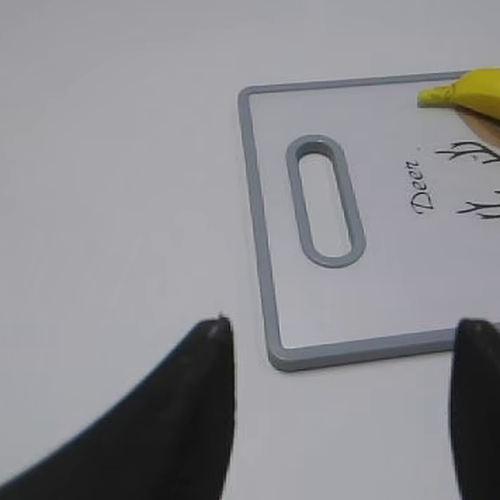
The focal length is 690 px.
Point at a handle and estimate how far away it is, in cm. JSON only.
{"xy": [305, 145], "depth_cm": 47.5}
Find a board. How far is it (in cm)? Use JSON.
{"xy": [445, 205], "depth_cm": 44.3}
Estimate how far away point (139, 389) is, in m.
0.092
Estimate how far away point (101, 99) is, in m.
0.505
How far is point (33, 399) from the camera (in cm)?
35.5
